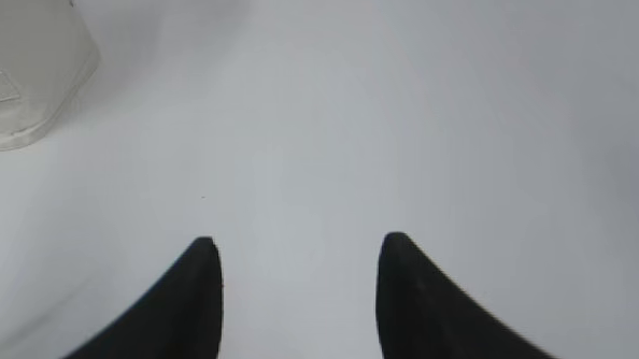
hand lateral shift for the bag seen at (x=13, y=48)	20.7 centimeters to the left
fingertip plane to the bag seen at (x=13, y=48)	30.3 centimeters
